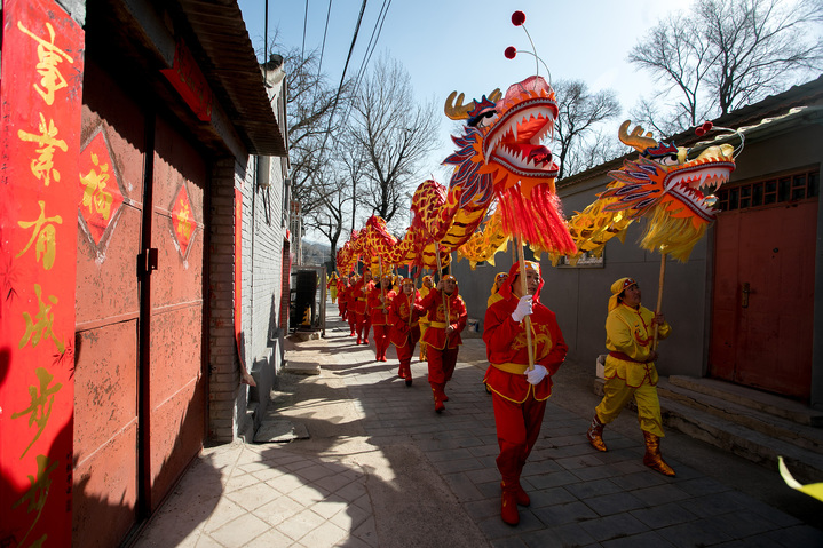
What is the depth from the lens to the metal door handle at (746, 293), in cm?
520.7
